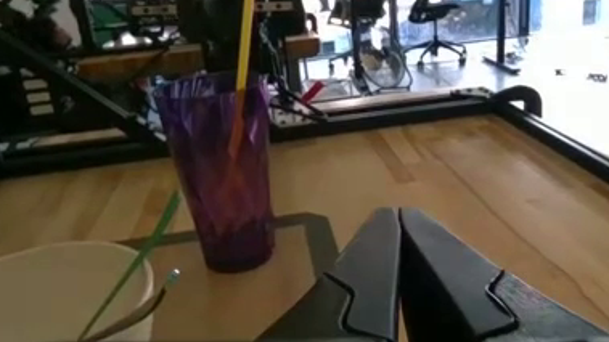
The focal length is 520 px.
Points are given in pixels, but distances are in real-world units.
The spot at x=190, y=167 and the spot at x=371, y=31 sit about 430 cm from each other.
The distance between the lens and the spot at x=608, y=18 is 461 cm.
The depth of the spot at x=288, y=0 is 55 cm.
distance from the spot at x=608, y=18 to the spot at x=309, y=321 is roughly 558 cm
